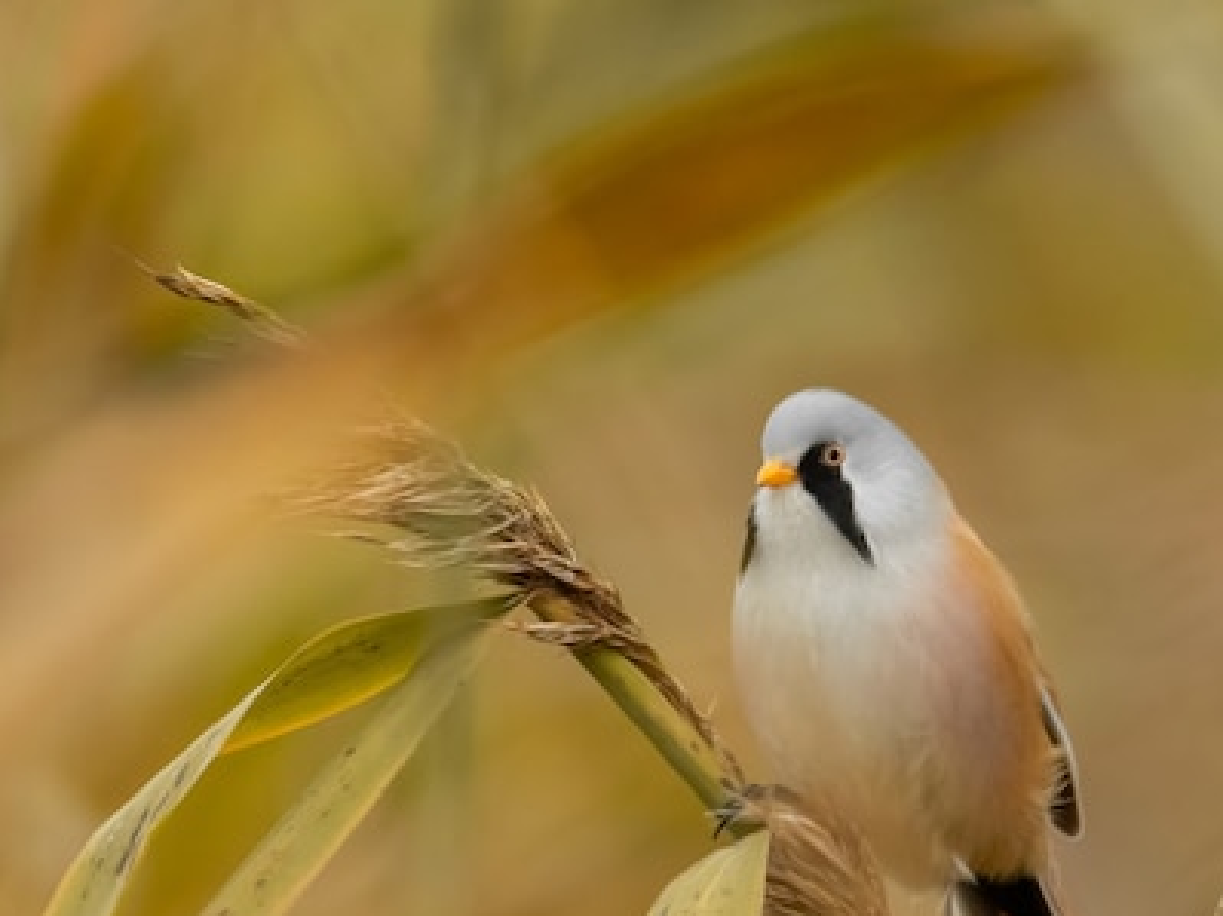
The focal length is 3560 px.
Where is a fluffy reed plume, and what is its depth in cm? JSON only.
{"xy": [498, 552], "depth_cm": 50.2}
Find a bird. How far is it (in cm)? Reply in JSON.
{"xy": [908, 684], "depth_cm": 62.4}
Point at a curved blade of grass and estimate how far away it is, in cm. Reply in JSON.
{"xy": [243, 908], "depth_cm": 48.0}
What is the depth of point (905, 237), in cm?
84.9
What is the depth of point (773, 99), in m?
0.638
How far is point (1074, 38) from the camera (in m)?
0.668
